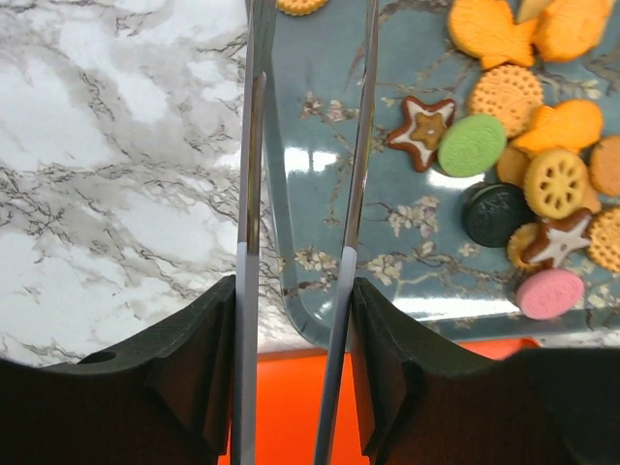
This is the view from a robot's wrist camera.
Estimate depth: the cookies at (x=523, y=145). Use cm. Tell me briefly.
The range from the camera to the cookies at (x=523, y=145) is 24 cm.
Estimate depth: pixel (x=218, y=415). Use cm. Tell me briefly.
The range from the camera to pixel (x=218, y=415) is 11 cm.
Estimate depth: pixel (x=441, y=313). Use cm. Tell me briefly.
The range from the camera to pixel (x=441, y=313) is 29 cm.
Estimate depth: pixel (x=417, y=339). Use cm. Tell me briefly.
The range from the camera to pixel (x=417, y=339) is 8 cm.
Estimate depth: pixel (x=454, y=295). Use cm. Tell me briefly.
The range from the camera to pixel (x=454, y=295) is 29 cm.
